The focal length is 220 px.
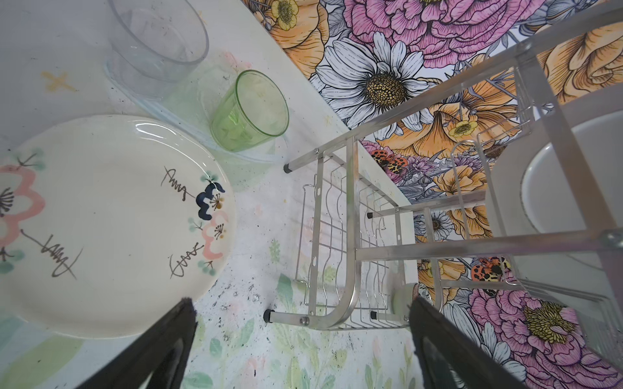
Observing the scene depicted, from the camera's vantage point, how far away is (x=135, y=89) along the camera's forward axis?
9.63 inches

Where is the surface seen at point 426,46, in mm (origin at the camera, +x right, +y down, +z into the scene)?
(262, -279, 464)

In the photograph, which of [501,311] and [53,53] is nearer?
[53,53]

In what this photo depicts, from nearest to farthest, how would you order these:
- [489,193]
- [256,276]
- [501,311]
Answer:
[489,193] < [256,276] < [501,311]

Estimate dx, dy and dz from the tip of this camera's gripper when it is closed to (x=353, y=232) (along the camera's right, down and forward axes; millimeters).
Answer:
(58, -2, 160)

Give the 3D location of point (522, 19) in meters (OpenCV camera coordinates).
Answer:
(0.406, -0.289, 0.405)

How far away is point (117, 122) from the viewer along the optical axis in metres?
0.223

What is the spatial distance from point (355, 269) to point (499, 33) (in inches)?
20.67

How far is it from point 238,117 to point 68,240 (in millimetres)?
189

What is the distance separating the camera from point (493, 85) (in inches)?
19.92

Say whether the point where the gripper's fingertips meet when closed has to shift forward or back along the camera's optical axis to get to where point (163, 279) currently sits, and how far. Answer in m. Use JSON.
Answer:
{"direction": "forward", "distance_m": 0.140}

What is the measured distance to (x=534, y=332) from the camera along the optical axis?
59.7 centimetres

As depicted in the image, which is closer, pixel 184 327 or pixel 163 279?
pixel 184 327

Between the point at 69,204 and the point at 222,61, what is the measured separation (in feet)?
0.908

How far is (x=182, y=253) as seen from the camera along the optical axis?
252mm

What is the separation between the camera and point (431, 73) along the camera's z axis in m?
0.507

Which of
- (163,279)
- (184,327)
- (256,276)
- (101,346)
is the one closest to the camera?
(184,327)

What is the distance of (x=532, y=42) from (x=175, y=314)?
31.0 cm

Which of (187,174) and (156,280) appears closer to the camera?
(156,280)

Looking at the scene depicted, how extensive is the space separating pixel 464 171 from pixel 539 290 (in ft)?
2.107

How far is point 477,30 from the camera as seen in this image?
0.428 m

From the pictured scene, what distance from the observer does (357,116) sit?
639 millimetres

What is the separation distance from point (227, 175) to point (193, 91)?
12.1cm

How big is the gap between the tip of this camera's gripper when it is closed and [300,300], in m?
0.299

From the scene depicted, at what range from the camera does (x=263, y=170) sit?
37.1cm

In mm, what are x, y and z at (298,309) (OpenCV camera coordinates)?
(-9, 186, 356)

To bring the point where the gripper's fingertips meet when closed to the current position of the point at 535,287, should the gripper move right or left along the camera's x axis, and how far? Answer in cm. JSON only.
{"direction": "right", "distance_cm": 21.9}
